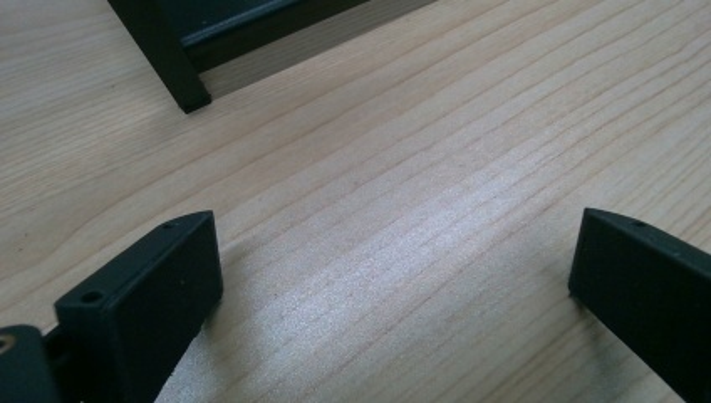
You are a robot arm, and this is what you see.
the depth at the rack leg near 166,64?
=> Maybe 10.5 centimetres.
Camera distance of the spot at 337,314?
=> The depth is 9.3 centimetres.
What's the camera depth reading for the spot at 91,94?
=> It's about 12.6 centimetres away.
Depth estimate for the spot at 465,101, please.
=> 12.3 centimetres or so.
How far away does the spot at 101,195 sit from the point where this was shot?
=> Roughly 10.8 centimetres.
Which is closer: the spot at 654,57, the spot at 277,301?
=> the spot at 277,301
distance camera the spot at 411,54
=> Looks like 13.3 centimetres.
